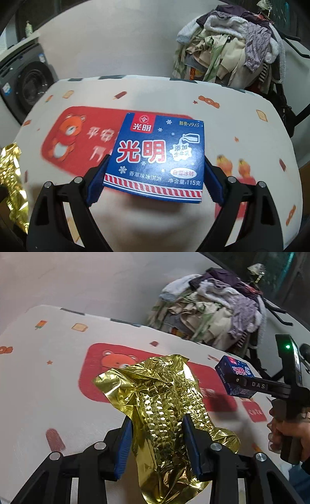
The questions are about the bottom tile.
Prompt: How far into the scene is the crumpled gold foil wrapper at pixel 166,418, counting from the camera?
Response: 0.123m

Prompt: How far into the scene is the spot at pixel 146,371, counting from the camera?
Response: 0.144m

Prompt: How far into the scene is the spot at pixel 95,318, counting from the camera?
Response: 0.451m

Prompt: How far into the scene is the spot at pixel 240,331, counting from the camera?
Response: 0.780m

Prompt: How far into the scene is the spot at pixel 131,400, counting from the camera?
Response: 0.129m

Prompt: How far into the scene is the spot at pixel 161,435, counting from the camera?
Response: 0.114m

